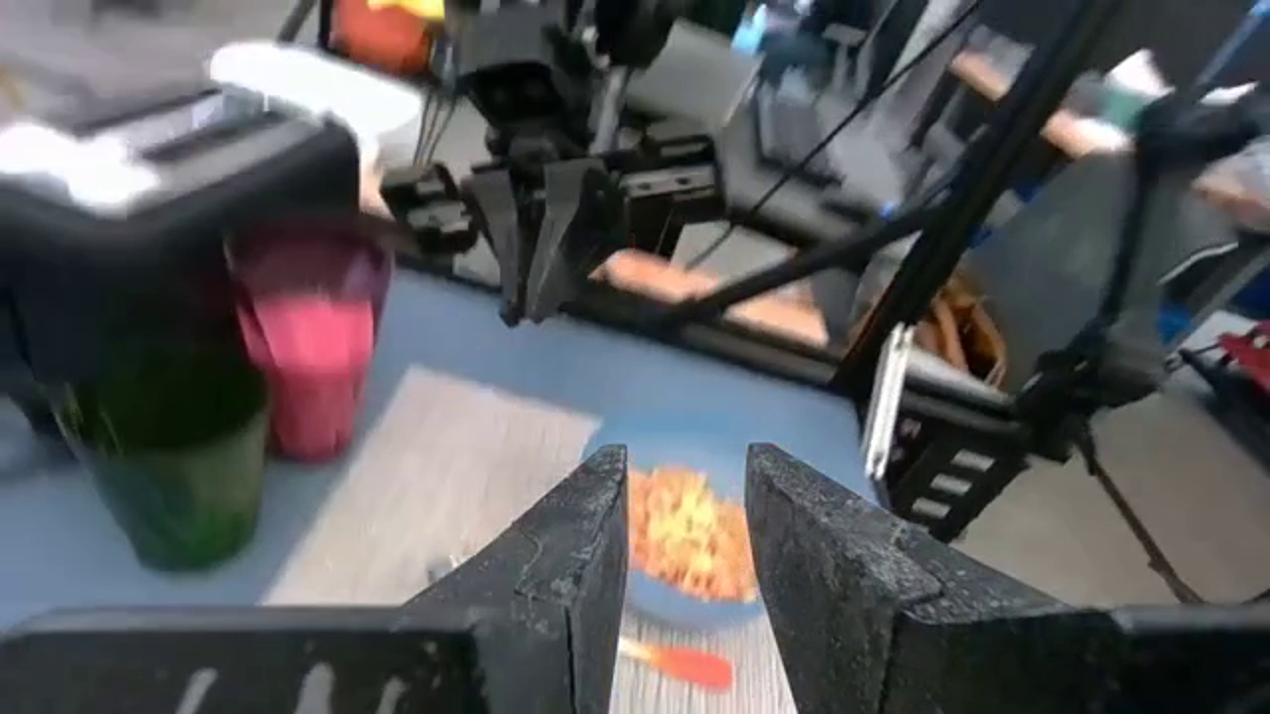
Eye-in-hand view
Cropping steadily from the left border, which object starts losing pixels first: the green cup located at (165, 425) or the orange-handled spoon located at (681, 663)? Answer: the green cup
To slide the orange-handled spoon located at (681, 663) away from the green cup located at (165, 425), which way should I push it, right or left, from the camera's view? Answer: right
